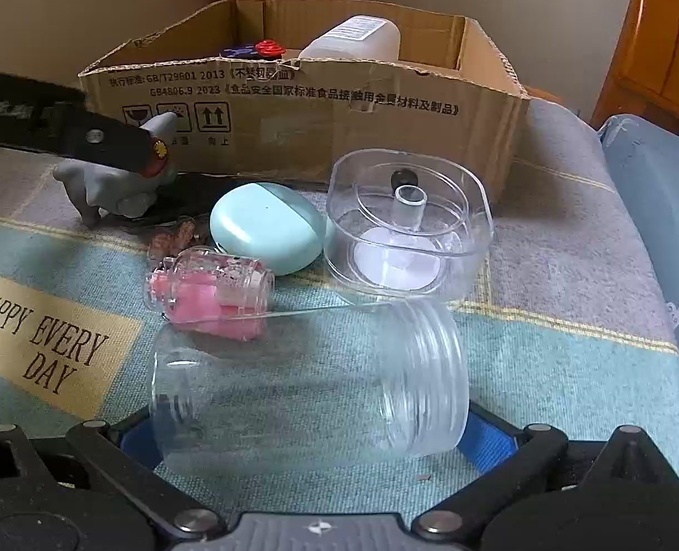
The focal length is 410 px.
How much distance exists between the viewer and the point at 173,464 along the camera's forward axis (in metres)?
0.105

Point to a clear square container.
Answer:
(412, 224)

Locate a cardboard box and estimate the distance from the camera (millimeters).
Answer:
[312, 107], 196 millimeters

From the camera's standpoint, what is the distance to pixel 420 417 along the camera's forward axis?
11.2 cm

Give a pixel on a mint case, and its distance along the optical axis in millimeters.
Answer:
(267, 229), 184 millimeters

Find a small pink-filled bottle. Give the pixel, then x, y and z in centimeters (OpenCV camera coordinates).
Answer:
(211, 290), at (-4.9, 0.6, 15.4)

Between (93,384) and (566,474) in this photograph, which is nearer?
(566,474)

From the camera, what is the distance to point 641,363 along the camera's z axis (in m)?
0.171

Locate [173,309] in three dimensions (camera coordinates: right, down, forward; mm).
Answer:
(-66, 13, 156)

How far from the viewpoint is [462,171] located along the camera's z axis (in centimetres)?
19.8

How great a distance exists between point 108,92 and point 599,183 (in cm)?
35.3

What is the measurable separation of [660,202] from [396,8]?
21.20 inches

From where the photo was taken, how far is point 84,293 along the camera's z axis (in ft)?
0.585

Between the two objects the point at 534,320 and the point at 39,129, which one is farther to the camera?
the point at 534,320

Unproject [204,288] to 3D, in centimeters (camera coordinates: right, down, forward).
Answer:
(-5.2, 0.4, 15.5)

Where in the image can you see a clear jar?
[306,379]

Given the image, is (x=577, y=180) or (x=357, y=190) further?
(x=577, y=180)

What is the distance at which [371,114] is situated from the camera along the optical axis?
195 millimetres

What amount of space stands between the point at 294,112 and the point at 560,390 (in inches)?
7.23

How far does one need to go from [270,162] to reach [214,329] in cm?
12.7

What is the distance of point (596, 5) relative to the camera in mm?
729

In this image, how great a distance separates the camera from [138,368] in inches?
6.09
